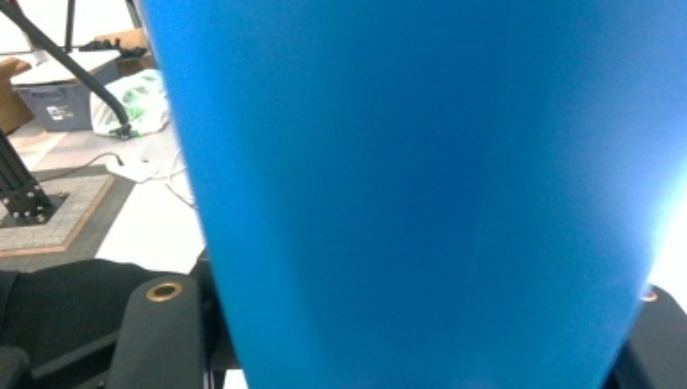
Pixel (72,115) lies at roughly 2.22 m from the camera.
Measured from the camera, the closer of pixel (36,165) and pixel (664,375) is pixel (664,375).
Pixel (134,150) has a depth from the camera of 2.02 m.
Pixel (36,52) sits 2.51 m from the camera.
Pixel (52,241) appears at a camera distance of 1.45 m.
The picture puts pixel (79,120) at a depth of 2.24 m.
